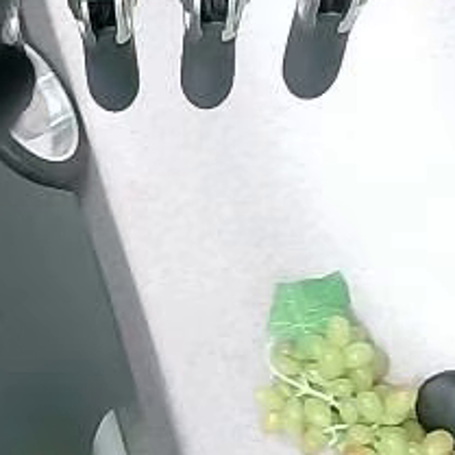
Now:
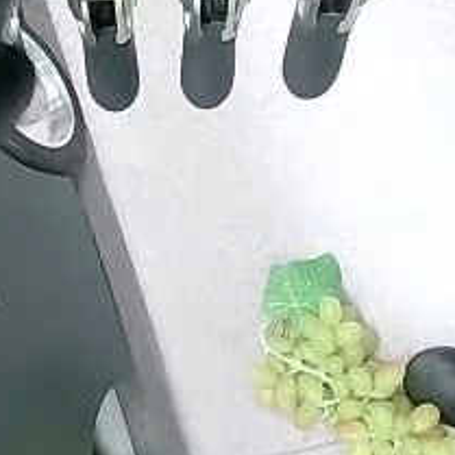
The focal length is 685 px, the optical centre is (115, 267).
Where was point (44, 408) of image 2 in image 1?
[39, 428]
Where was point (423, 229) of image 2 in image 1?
[434, 248]
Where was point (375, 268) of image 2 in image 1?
[385, 288]
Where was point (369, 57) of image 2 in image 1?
[372, 63]
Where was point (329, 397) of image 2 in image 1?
[338, 422]
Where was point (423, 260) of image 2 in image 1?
[434, 280]
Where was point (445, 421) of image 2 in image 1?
out of view
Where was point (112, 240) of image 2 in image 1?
[113, 258]
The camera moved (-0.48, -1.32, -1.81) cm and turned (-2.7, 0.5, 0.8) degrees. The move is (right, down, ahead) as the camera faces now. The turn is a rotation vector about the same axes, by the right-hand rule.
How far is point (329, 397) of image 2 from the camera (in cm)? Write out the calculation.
In image 1: (338, 422)
Lens distortion: small
Without the rotation = (338, 422) rotated by (2.7, -0.5, -0.8) degrees = (331, 385)
Disparity in y = 385 - 397 = -12 px
Pixels from centre = 385 - 267 = 118 px
Depth = (focal length * move down - pixels from centre * move ahead) / disparity = (685 * (-1.32) - 118 * (-1.81)) / (-12) = (-904.2 - (-213.58)) / (-12) = -690.62 / (-12) = 57.6 cm
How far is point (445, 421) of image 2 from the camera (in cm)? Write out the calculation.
In image 1: out of view, so can't triangulate
Depth by eye ~ 55.4 cm
